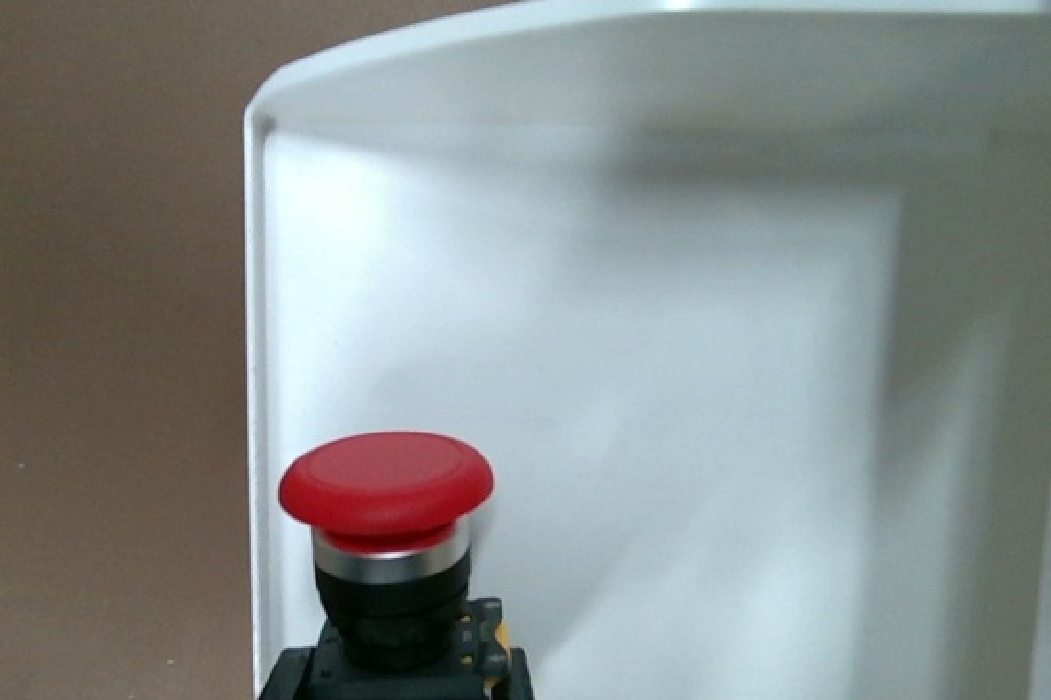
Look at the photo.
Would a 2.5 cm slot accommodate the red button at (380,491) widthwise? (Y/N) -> N.
